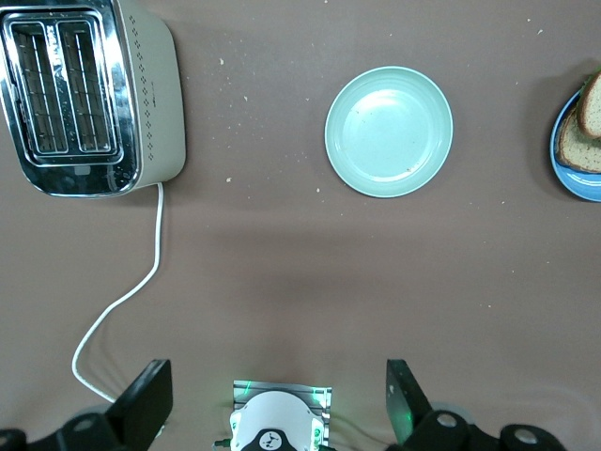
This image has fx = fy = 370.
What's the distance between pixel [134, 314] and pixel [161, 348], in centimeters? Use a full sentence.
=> The distance from pixel [134, 314] to pixel [161, 348] is 8.5 centimeters.
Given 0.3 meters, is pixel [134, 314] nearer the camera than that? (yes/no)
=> No
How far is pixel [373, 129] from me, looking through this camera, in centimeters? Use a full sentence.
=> Pixel [373, 129] appears at a camera distance of 57.9 centimeters.
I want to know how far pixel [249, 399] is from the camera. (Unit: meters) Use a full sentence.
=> The camera sees pixel [249, 399] at a depth of 0.730 meters.
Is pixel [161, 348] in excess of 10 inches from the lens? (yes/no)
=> Yes
